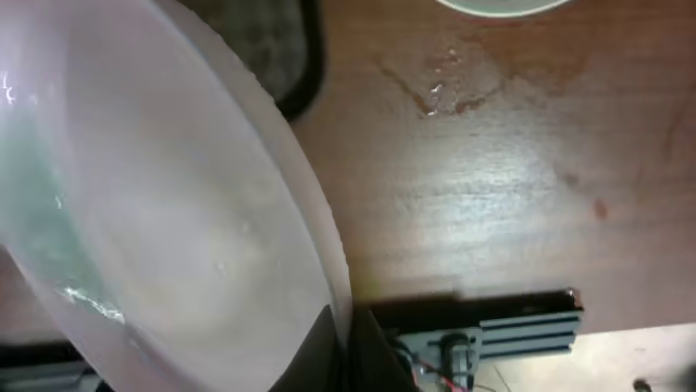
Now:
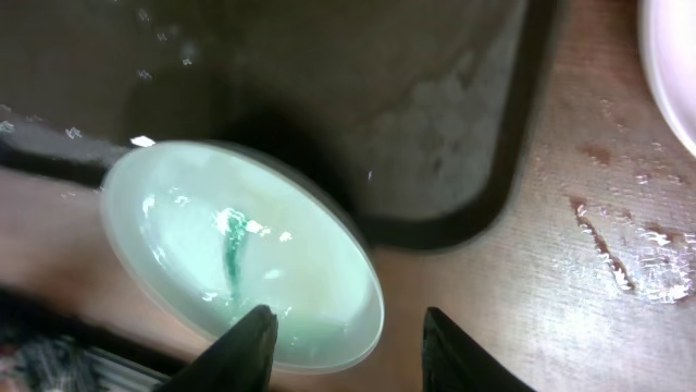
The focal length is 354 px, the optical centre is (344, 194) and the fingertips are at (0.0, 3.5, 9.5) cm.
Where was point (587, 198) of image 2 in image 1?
[381, 51]
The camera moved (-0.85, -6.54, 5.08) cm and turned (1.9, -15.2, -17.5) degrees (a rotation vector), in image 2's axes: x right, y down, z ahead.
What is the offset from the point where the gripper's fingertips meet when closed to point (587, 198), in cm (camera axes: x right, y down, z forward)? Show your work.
Same point in image 1: (381, 51)
Lens distortion: small
Corrected for the turn = (381, 51) rotated by (-1.9, 15.2, 17.5) degrees = (522, 87)
Disparity in y = 87 - 198 = -111 px
Pixels from centre = 87 - 194 = -107 px
Depth = (focal length * move down - pixels from centre * move ahead) / disparity = (354 * (-6.54) - (-107) * 5.08) / (-111) = (-2315.16 - (-543.56)) / (-111) = -1771.6 / (-111) = 16.0 cm
Right of the camera = (x - centre x) * depth / focal length = (587 - 344) * 16.0 / 354 = 11.0 cm
Down from the camera = (y - centre y) * depth / focal length = (198 - 194) * 16.0 / 354 = 0.2 cm
Offset = (right, down, depth) - fingertips = (11.0, 0.2, 16.0) - (0.0, 3.5, 9.5) = (11.0, -3.3, 6.5) cm
Would closing now pinch that exact spot? no
